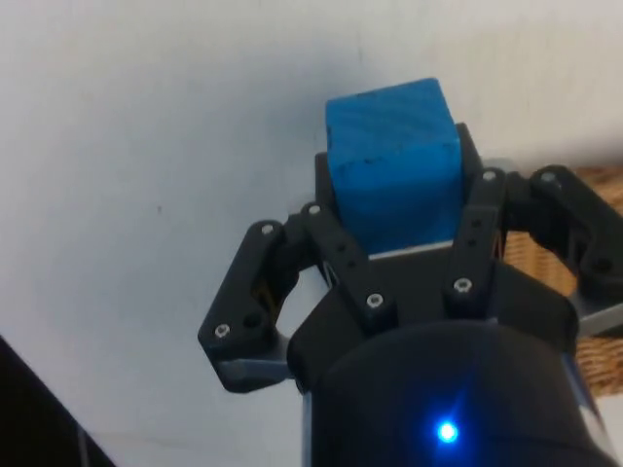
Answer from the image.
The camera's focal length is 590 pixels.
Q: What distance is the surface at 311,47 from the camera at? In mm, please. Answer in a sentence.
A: Relative to the camera, the surface at 311,47 sits at a depth of 321 mm.
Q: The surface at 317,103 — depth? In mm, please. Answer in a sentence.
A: From the lens, the surface at 317,103 is about 344 mm away.
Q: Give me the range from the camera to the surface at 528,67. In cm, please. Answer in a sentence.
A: In camera coordinates, the surface at 528,67 has a depth of 32.9 cm.
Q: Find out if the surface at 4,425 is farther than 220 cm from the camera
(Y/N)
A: N
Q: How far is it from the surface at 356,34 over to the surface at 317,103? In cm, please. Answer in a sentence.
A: In the real scene, the surface at 356,34 and the surface at 317,103 are separated by 4.6 cm, point to point.
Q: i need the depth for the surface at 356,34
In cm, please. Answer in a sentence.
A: Measured from the camera, the surface at 356,34 is 31.7 cm away.
